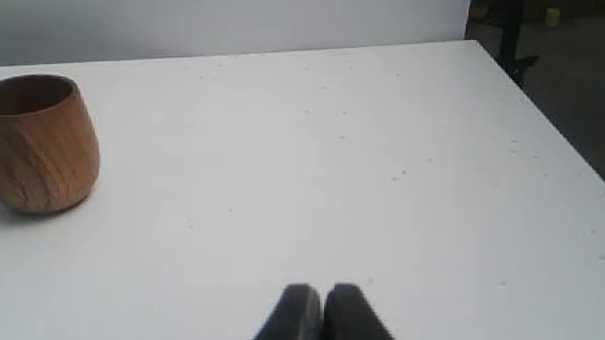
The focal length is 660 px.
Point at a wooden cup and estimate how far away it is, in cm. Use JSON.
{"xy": [34, 143], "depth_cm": 41.1}
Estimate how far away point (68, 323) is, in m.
0.37
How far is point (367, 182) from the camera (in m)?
0.49
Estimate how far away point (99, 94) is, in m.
0.61
